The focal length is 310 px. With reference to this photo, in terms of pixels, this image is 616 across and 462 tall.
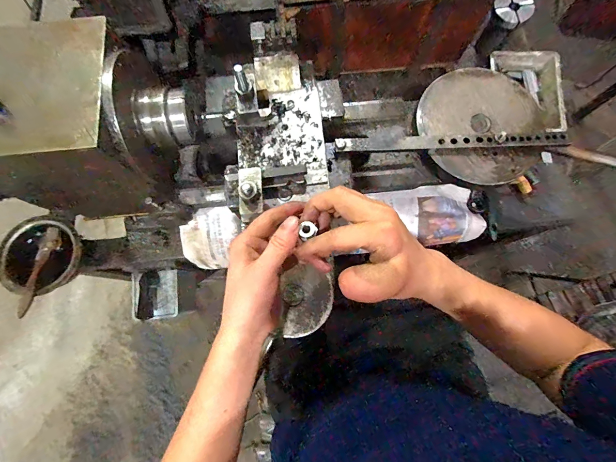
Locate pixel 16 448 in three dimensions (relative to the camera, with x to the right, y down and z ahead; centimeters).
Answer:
(-119.8, 89.2, 128.6)

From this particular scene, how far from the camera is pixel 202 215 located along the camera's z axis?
0.558 m

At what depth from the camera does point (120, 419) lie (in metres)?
1.173

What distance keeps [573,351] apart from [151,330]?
1.327 meters

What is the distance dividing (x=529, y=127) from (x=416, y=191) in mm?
182

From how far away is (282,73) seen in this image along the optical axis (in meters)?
0.476

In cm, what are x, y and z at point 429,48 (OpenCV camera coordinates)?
(23.9, -35.9, 61.7)

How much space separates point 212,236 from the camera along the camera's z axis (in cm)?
56.8

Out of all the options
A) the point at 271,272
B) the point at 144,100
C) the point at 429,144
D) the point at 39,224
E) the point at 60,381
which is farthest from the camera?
the point at 60,381

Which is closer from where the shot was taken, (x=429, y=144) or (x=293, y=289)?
(x=293, y=289)

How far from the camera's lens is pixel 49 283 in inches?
20.71

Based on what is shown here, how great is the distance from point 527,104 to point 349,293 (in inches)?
17.38

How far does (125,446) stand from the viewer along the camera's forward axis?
115.1 cm

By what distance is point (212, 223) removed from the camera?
56.2 cm

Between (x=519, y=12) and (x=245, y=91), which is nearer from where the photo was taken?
(x=245, y=91)

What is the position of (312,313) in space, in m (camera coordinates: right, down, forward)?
(0.005, 0.101, 0.383)

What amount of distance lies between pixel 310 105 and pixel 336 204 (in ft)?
0.679

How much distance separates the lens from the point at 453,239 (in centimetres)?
56.4

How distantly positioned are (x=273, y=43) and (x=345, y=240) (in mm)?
375

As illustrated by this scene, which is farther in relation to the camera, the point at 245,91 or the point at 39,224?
the point at 39,224

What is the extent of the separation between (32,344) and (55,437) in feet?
1.367

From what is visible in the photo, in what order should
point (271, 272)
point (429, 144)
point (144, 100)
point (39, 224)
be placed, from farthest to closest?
point (39, 224) > point (429, 144) > point (144, 100) > point (271, 272)

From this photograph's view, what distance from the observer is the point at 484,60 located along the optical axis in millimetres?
631
